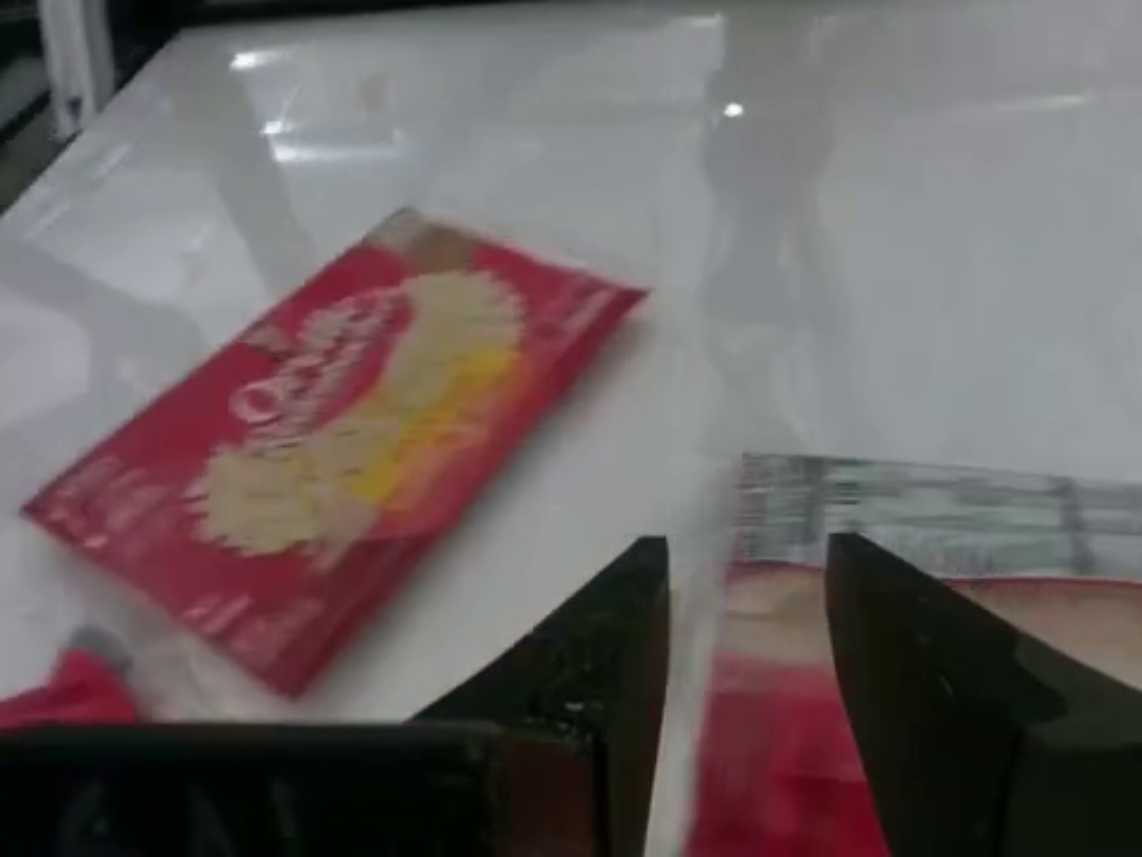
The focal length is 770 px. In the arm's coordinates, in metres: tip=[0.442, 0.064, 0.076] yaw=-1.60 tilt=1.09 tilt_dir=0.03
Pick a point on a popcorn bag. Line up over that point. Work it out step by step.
Popcorn bag: at (272, 491)
Going straight down, the gripper lands at: (755, 729)
Offset right in the image ~ -0.123 m
Offset up in the image ~ 0.064 m
Image right, in the arm's axes = (cos(yaw), sin(yaw)) = (cos(-1.60), sin(-1.60)) = (-0.029, -1.000)
Image up, in the arm's axes = (-sin(yaw), cos(yaw)) = (1.000, -0.029)
Move = offset right * image right + offset up * image up = -0.123 * (-0.029, -1.000) + 0.064 * (1.000, -0.029) = (0.068, 0.121) m
Goal = tip + move = (0.442, 0.064) + (0.068, 0.121) = (0.510, 0.185) m
Distance to move = sqrt(0.068**2 + 0.121**2) = 0.139 m
Lined up to begin with (within 0.02 m)? 0.139 >= 0.02, so no
